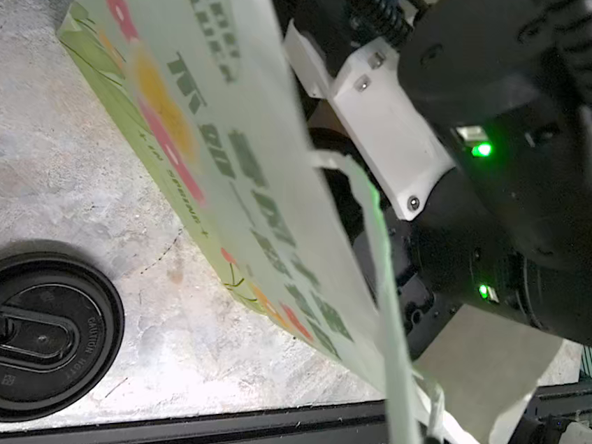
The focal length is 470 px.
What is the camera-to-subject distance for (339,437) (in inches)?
18.36

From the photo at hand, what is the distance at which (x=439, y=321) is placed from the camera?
20.5 centimetres

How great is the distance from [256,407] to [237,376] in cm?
3.4

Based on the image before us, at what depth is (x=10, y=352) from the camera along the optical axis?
12.18 inches

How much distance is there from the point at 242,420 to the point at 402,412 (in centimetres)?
35.4

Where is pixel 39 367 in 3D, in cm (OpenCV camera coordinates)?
(-13.8, 7.5, 31.5)

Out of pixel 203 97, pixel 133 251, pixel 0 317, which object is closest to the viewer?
pixel 203 97

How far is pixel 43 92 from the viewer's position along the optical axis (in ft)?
1.074

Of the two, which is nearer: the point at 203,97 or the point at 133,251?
the point at 203,97

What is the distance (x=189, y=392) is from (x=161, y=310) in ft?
0.212

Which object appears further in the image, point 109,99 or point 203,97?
point 109,99

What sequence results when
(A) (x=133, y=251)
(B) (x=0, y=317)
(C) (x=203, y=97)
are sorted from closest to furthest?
(C) (x=203, y=97)
(B) (x=0, y=317)
(A) (x=133, y=251)

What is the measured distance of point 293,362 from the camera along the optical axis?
435 millimetres

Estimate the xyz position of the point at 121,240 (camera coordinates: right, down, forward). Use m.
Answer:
(-0.111, 0.010, 0.358)

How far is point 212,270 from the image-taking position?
1.281ft

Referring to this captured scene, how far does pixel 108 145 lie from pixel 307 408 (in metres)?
0.265

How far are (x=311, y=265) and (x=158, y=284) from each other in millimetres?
232

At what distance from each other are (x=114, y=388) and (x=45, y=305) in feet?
0.264

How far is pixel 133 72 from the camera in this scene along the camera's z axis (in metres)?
0.231

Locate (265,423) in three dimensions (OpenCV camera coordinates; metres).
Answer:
(-0.019, 0.158, 0.426)

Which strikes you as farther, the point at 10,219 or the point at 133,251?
the point at 133,251

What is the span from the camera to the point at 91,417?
1.182 feet

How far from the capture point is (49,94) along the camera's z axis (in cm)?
32.9
